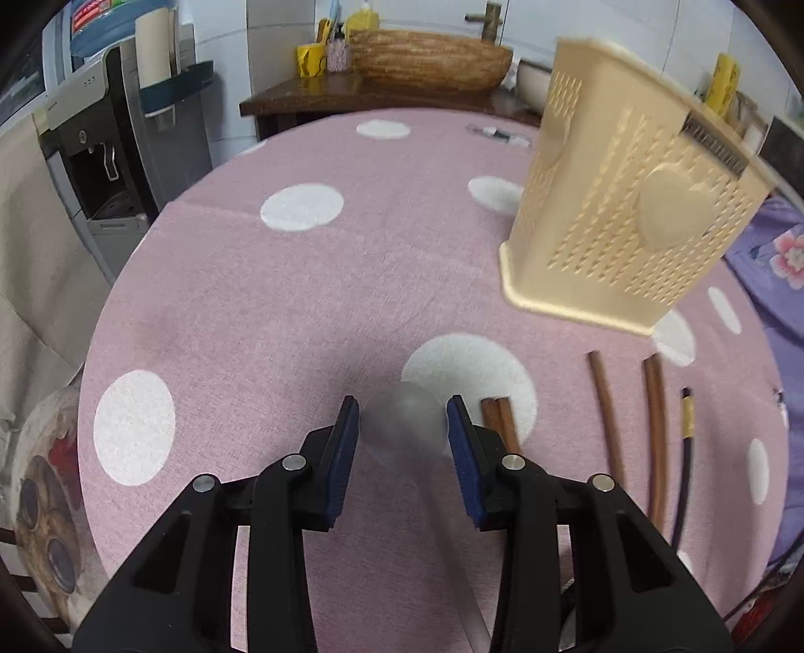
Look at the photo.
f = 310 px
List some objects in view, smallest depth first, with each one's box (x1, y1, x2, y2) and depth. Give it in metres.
1. brown wooden chopstick: [587, 351, 627, 490]; 0.133 m
2. brown wooden chopstick: [481, 397, 522, 455]; 0.136 m
3. white bowl: [515, 59, 552, 115]; 0.445 m

